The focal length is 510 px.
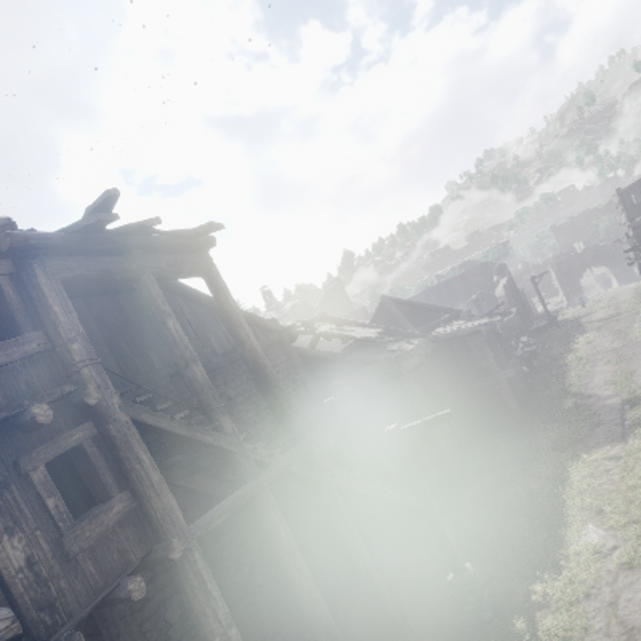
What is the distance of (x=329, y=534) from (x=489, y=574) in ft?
15.6

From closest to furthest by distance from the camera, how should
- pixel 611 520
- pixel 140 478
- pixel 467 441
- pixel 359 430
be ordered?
pixel 140 478
pixel 611 520
pixel 359 430
pixel 467 441

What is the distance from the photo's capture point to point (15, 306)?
8.01m

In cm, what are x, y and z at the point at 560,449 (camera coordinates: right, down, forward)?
(880, 482, 1827)

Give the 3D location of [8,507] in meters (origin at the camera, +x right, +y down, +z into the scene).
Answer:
(-3.97, 2.42, 6.51)

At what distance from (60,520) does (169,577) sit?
13.5 feet

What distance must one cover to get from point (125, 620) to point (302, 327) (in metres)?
14.3

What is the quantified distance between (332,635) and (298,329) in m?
12.9

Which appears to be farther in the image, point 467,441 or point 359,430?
point 467,441

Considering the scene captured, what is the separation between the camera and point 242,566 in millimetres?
11796

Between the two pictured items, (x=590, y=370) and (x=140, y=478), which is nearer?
(x=140, y=478)

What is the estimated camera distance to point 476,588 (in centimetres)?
1065

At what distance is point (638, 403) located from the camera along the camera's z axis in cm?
1855

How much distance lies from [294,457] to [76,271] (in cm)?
594

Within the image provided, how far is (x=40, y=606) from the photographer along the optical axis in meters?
6.22

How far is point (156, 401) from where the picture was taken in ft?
39.7

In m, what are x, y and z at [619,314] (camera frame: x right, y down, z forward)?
(20.54, -0.21, 34.70)

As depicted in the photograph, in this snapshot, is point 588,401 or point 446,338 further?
point 446,338

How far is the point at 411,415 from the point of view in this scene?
1959 centimetres

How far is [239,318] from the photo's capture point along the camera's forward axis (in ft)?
40.8

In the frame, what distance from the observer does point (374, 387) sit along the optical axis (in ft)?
66.3

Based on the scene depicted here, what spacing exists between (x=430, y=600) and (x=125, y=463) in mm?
8903

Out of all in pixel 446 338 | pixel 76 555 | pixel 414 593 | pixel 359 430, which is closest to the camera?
pixel 76 555
